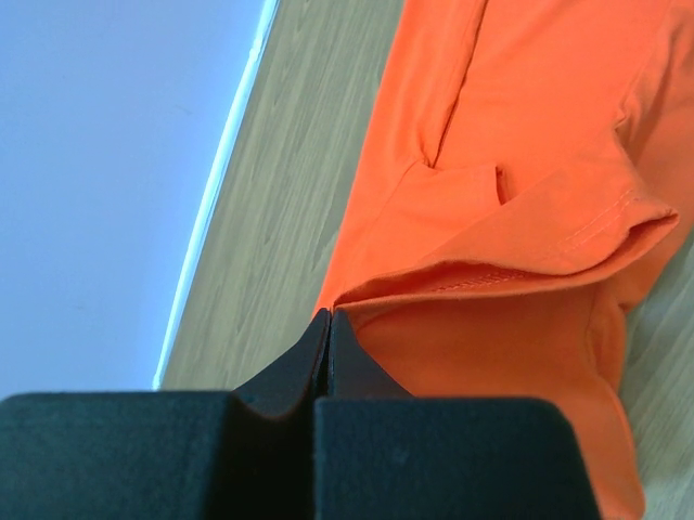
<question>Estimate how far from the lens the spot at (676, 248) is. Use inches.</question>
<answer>9.4 in</answer>
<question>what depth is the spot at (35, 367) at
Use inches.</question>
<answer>22.8 in</answer>
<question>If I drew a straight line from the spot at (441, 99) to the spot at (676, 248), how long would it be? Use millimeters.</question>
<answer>205 mm</answer>
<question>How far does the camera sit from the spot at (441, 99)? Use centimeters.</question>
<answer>35.5 cm</answer>
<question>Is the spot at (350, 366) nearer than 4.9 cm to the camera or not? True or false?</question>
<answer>false</answer>
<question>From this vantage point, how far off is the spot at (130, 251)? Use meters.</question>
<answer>0.600 m</answer>
